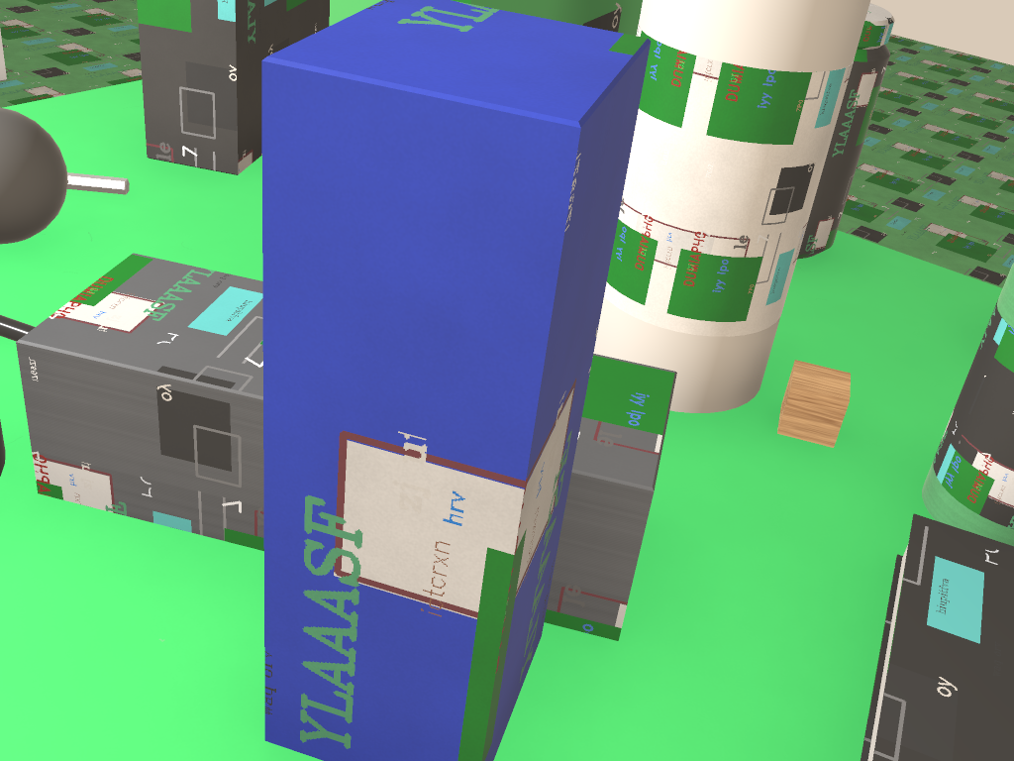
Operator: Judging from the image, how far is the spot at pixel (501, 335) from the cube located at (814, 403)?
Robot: 28.1 centimetres
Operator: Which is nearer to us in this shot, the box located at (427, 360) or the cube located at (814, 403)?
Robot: the box
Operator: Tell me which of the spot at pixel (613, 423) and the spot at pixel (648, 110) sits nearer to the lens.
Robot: the spot at pixel (613, 423)
